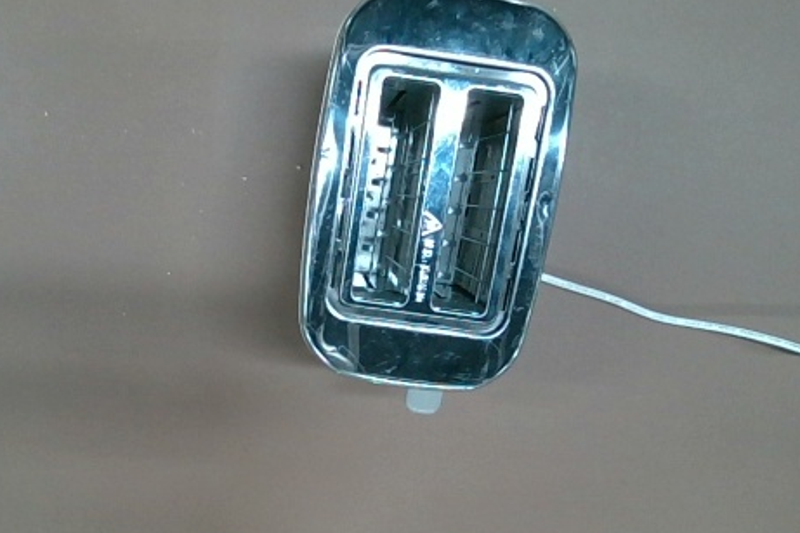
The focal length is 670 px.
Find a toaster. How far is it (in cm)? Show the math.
Position in the image: (439, 261)
Edges: (311, 176), (556, 200)
Size in the image = √((556 - 311)² + (200 - 176)²) = 246 px
Actual size ≈ 15.6 cm
Depth = focal length · actual size / size in the image = 670 · 15.6 / 246 = 42.5 cm
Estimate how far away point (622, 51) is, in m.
0.573
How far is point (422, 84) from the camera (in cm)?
41.0
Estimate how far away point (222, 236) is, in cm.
60.5
